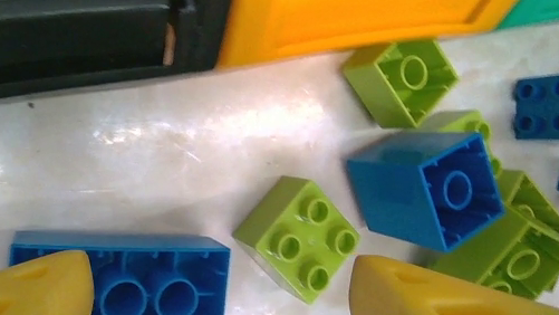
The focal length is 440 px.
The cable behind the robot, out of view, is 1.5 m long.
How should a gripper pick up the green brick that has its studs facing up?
Close the fingers gently on two opposite flat sides of the brick, then lift straight up.
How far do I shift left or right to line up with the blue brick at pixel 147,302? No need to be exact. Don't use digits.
Left: twenty-three millimetres
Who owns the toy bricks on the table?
I can't tell from the photo who owns them.
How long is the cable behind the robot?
1.5 m
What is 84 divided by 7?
It is 12.
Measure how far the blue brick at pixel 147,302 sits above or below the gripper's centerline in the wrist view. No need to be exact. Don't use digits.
Down: thirty-eight millimetres
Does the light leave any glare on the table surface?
Yes, there is a bright patch of reflected light on the pale surface.
